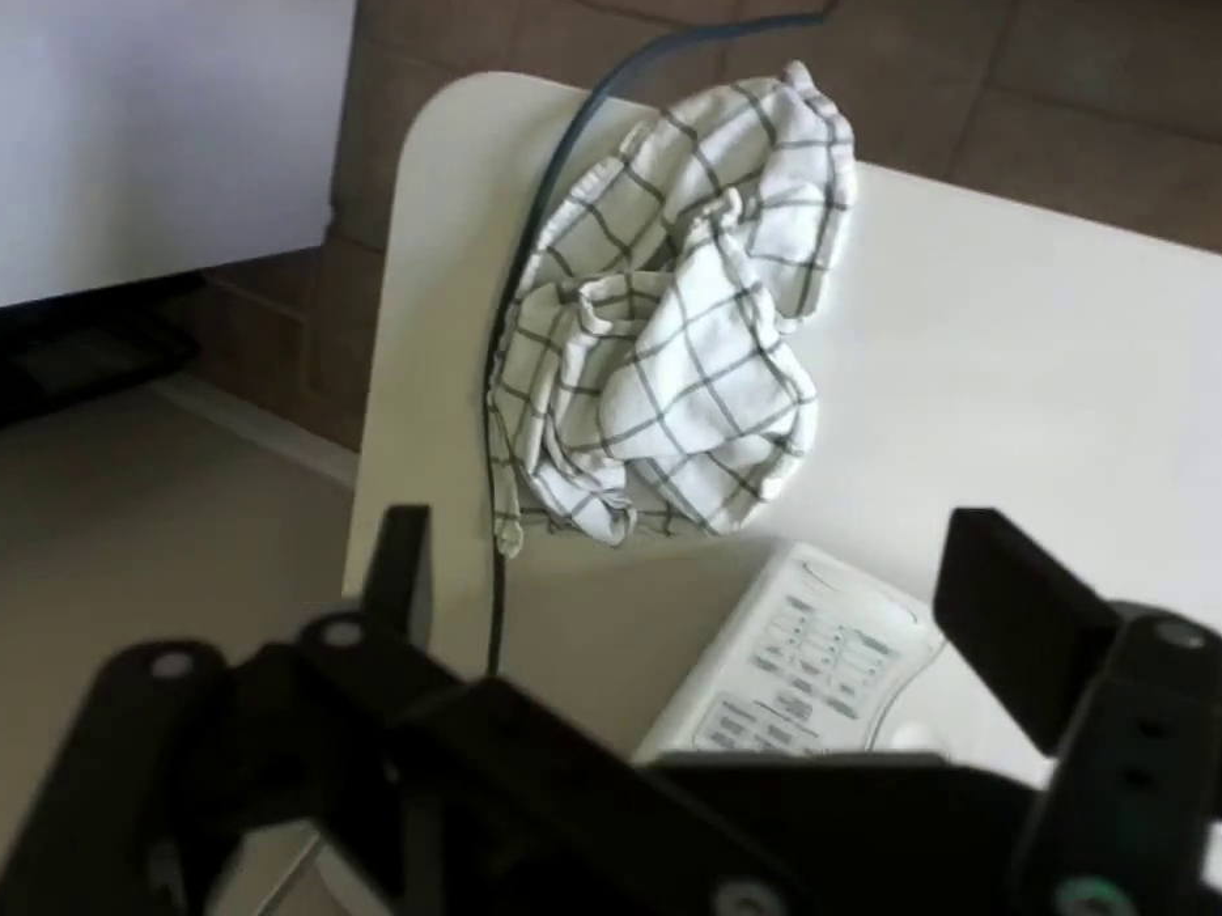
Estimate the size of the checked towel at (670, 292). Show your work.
Physical size: about 27.6 cm
Edge pixels: (630, 532), (705, 92)
Size in the image = sqrt((705 - 630)^2 + (532 - 92)^2) = 446 px
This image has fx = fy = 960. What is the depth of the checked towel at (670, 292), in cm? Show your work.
Distance from the camera = focal length * physical size / size in the image = 960 * 27.6 / 446 = 59.4 cm
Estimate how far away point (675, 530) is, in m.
0.633
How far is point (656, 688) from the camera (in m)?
0.696
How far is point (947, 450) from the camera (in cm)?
53.8
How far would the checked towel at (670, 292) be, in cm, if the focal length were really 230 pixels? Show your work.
Distance from the camera = focal length * physical size / size in the image = 230 * 27.6 / 446 = 14.2 cm
